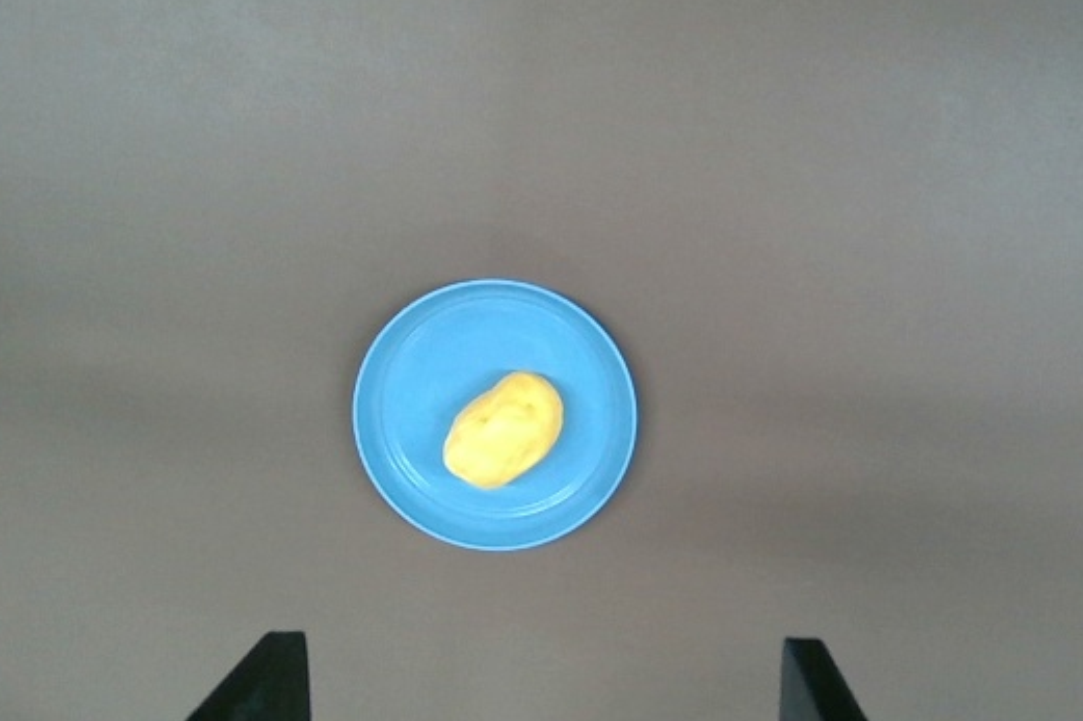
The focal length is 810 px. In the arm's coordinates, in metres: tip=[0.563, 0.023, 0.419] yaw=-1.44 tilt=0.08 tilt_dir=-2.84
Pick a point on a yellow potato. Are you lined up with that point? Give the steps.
Yellow potato: at (510, 424)
Spot straight below the gripper: (576, 331)
Error right in the picture ≈ -0.045 m
Error up in the picture ≈ -0.058 m
Picture right, in the arm's axes = (cos(yaw), sin(yaw)) = (cos(-1.44), sin(-1.44)) = (0.130, -0.991)
Picture up, in the arm's axes = (-sin(yaw), cos(yaw)) = (0.991, 0.130)
Move = error right × picture right + error up × picture up = -0.045 × (0.130, -0.991) + (-0.058) × (0.991, 0.130) = (-0.063, 0.037) m
New position = tip + move = (0.563, 0.023) + (-0.063, 0.037) = (0.500, 0.060) m
Distance to move = √((-0.063)² + 0.037²) = 0.073 m
Lined up (within 0.02 m)? 0.073 ≥ 0.02, so no
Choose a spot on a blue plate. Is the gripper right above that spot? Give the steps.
Blue plate: at (460, 337)
Spot straight below the gripper: (576, 331)
Error right in the picture ≈ -0.082 m
Error up in the picture ≈ -0.004 m
Picture right, in the arm's axes = (cos(yaw), sin(yaw)) = (cos(-1.44), sin(-1.44)) = (0.130, -0.991)
Picture up, in the arm's axes = (-sin(yaw), cos(yaw)) = (0.991, 0.130)
Move = error right × picture right + error up × picture up = -0.082 × (0.130, -0.991) + (-0.004) × (0.991, 0.130) = (-0.015, 0.081) m
New position = tip + move = (0.563, 0.023) + (-0.015, 0.081) = (0.548, 0.104) m
Distance to move = √((-0.015)² + 0.081²) = 0.082 m
Lined up (within 0.02 m)? 0.082 ≥ 0.02, so no
